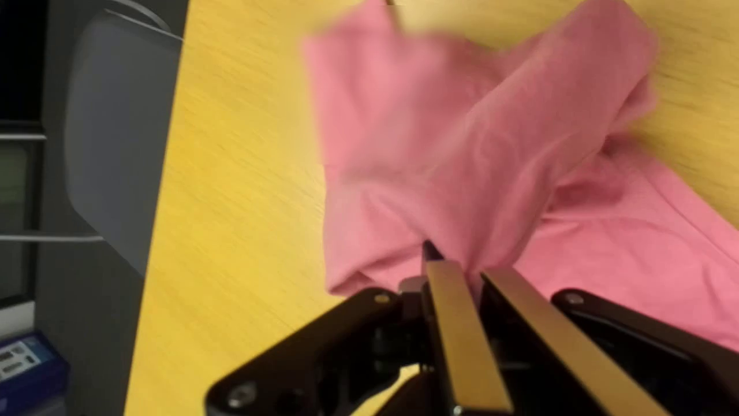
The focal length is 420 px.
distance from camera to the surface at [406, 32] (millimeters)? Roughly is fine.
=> 290 mm
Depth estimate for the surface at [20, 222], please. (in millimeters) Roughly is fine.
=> 2058 mm
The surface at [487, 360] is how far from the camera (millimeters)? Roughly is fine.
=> 86 mm
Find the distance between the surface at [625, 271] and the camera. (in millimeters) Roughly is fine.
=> 236 mm
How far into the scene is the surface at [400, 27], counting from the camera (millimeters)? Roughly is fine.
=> 292 mm
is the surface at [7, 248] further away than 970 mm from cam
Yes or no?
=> yes
